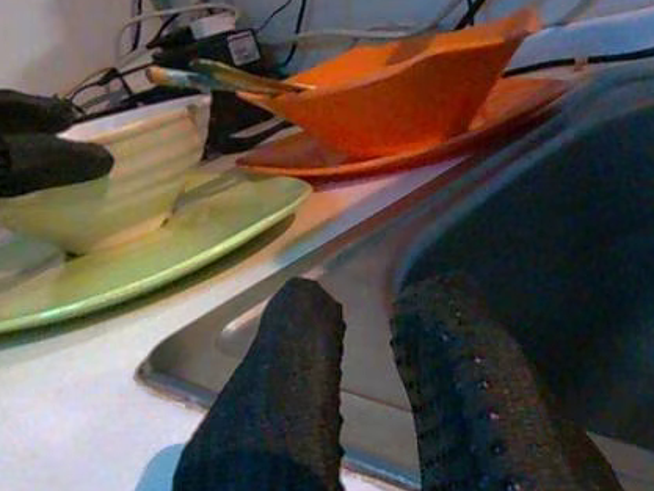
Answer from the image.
The surface at (79,344) sits ten inches from the camera.
From the viewpoint of this photo, the surface at (14,479) is seven inches away.
The actual distance between the surface at (185,410) and the surface at (79,344) is close to four inches.
The distance from the camera to the surface at (41,454) is seven inches.
Measured in 3D, the distance from the surface at (116,322) to the surface at (41,454) is three inches.
Looking through the camera, the surface at (549,411) is about three inches away.
Along the camera's viewing axis, the surface at (116,322) is ten inches out.
In the real scene, the surface at (209,264) and the surface at (14,479) are separated by five inches, point to point.
